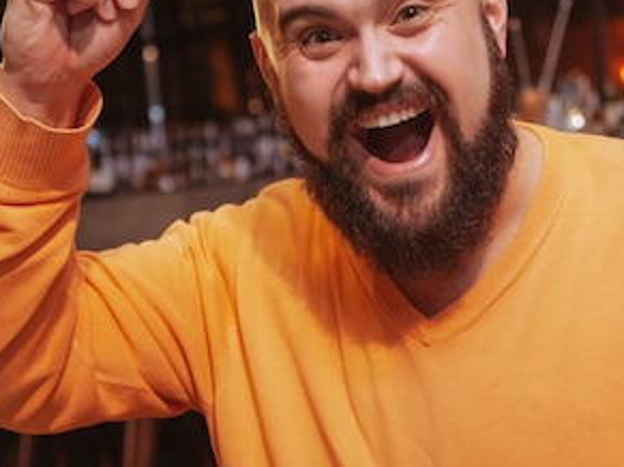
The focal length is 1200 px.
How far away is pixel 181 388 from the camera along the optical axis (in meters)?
1.52

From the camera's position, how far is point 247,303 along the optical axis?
144 cm

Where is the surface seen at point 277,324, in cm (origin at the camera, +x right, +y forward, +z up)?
(-4, 142, -11)

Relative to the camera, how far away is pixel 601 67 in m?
5.86

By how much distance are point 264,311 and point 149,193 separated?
9.06 feet

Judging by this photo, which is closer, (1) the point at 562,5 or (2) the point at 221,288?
(2) the point at 221,288

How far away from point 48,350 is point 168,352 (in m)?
0.17

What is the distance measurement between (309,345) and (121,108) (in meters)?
6.73

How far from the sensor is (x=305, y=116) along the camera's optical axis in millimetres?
1360

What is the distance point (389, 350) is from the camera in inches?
51.7

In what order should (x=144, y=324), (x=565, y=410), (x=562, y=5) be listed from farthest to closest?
1. (x=562, y=5)
2. (x=144, y=324)
3. (x=565, y=410)

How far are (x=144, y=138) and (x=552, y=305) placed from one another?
4.38 metres

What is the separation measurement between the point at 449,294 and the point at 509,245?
9 cm

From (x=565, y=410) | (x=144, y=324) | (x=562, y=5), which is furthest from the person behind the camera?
(x=562, y=5)

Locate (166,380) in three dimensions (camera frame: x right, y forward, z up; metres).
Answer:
(-0.18, 1.50, -0.18)

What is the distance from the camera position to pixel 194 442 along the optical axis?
4.48 metres

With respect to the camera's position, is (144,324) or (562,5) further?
(562,5)

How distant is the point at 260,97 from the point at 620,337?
6.05m

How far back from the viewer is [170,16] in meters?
7.56

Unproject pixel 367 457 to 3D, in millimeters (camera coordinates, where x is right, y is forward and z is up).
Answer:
(60, 1285, -239)

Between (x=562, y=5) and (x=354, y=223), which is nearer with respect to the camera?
(x=354, y=223)

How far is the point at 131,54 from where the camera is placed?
763 centimetres

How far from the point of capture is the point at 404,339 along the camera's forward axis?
131cm
